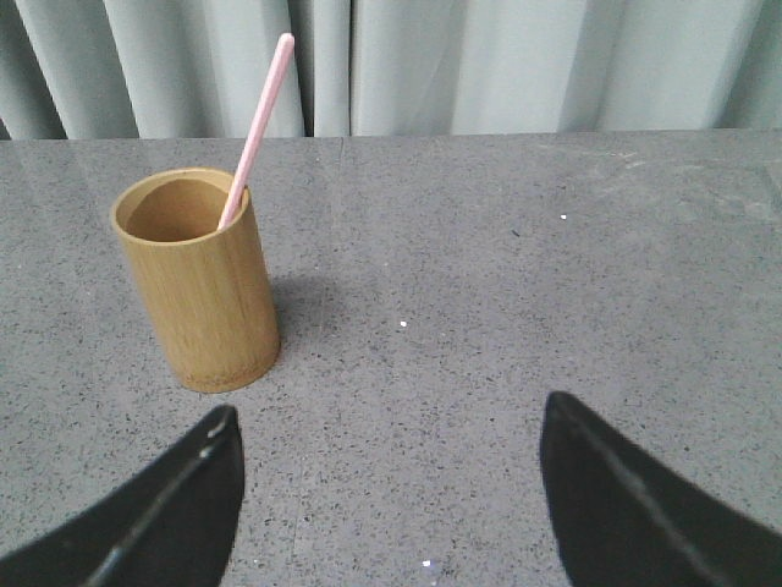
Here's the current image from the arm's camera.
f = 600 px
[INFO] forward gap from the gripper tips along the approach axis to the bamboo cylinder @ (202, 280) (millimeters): 222
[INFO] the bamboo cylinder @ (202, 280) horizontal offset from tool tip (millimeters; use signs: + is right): -110
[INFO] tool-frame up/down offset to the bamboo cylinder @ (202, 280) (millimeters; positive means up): -50
